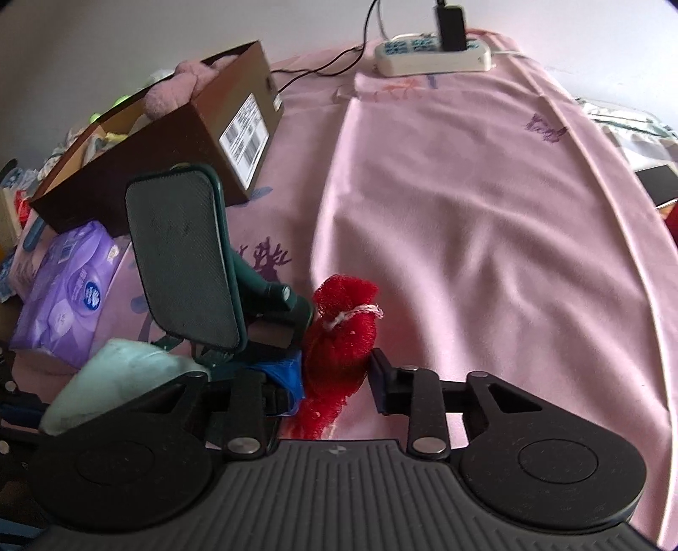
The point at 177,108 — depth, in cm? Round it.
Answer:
About 20 cm
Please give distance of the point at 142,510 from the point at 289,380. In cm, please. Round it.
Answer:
About 7 cm
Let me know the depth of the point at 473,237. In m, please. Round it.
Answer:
About 0.20 m
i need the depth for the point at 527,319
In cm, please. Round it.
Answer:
About 16 cm
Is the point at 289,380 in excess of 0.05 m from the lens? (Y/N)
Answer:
Y
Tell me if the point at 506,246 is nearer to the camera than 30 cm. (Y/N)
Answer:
Y
